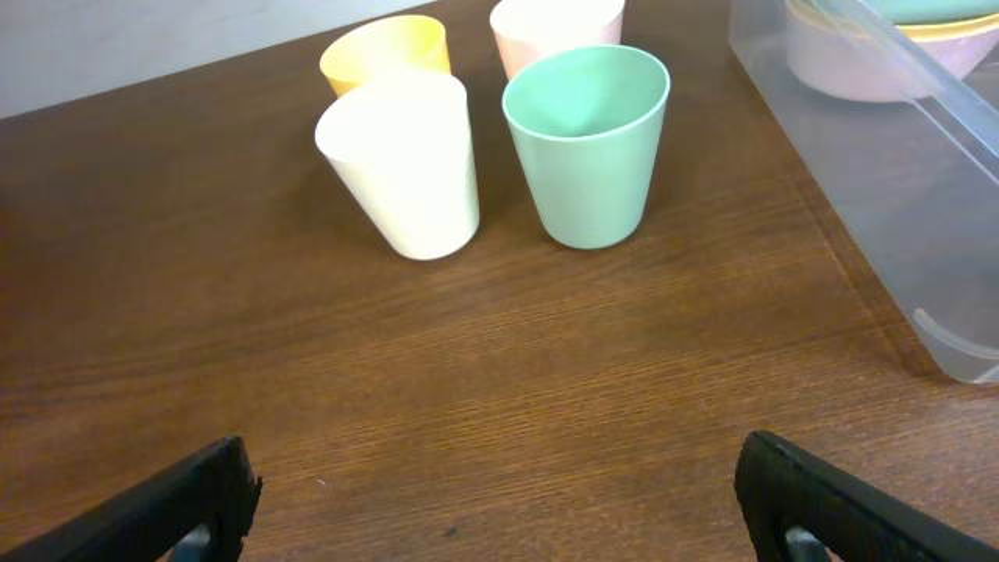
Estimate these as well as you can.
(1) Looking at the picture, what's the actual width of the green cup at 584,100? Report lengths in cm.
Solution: 6.6cm
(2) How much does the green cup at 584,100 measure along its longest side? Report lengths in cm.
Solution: 9.9cm
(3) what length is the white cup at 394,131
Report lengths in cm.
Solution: 9.7cm
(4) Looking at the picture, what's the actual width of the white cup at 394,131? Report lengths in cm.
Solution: 6.7cm
